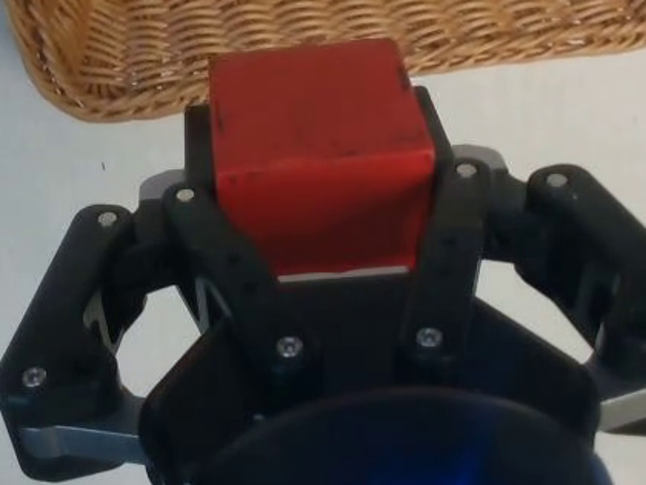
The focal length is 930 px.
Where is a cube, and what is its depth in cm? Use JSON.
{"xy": [317, 156], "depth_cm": 17.9}
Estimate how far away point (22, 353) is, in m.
0.157
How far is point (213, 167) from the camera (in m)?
0.185
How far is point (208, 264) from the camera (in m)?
0.156
